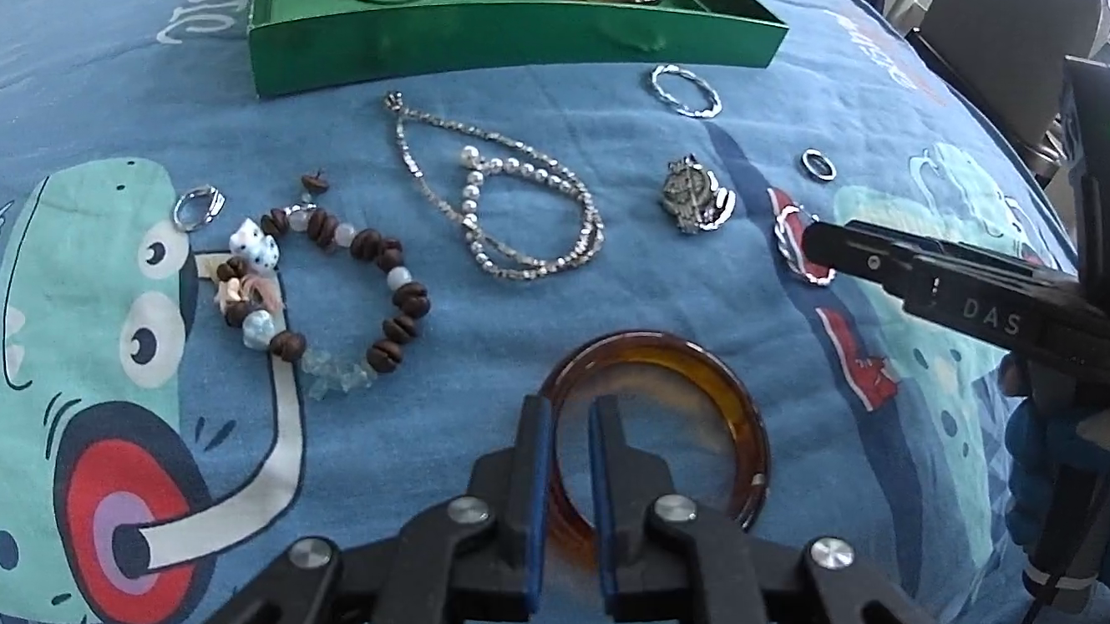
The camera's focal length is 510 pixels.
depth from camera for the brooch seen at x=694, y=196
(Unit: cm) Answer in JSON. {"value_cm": 19.2}
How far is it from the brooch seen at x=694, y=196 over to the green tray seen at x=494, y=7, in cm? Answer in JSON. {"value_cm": 11.6}
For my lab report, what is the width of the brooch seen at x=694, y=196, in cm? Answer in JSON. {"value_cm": 2.9}
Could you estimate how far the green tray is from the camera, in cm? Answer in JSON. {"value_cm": 19.6}
